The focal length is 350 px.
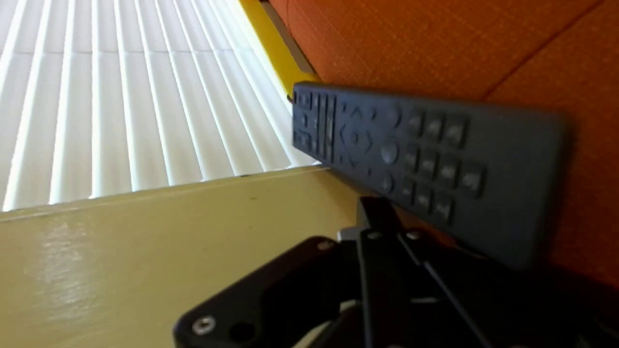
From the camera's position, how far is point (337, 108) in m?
0.19

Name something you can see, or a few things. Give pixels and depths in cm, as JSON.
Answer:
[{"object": "dark grey remote control", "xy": [425, 160], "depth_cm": 13.4}, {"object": "pale wall", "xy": [144, 261], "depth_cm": 16.9}]

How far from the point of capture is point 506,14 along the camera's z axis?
0.14 meters

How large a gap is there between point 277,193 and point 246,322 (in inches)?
5.35

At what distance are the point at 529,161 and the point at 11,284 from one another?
0.20m

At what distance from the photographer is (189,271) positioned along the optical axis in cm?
16.9

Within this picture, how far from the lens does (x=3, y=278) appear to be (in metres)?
0.15

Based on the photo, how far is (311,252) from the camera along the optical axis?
0.380ft

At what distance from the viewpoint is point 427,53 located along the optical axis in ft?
0.54

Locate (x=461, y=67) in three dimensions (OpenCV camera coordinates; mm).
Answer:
(64, -47, 153)

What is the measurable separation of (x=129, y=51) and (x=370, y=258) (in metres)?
0.34

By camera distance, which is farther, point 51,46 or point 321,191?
point 51,46

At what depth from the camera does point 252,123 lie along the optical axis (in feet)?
0.96

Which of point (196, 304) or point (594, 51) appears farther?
point (196, 304)

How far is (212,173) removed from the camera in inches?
9.49

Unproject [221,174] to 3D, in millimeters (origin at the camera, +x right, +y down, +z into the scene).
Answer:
(-62, -2, 243)

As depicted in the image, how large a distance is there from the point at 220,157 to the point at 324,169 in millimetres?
75

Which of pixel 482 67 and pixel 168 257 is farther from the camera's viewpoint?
pixel 168 257
